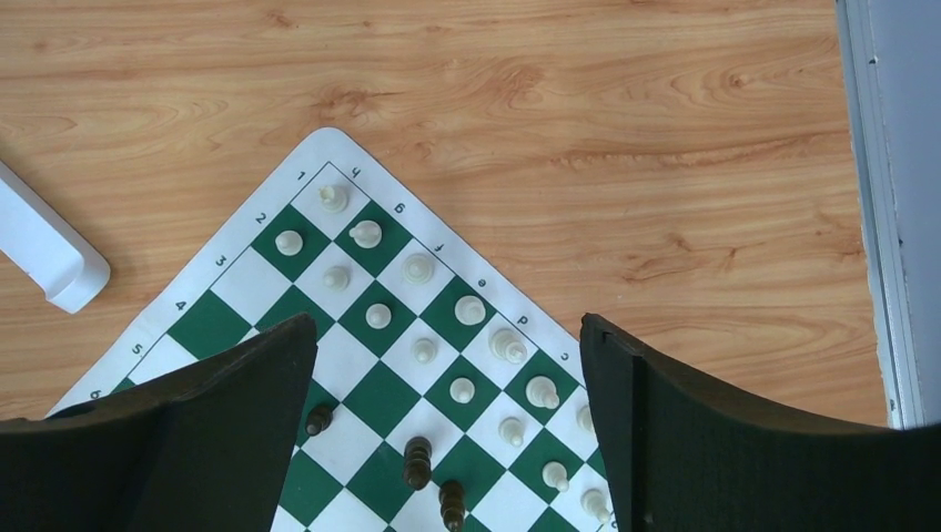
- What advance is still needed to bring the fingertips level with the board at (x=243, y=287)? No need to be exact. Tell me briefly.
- Something like 4 inches.
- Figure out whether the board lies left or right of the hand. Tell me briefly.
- Hmm, left.
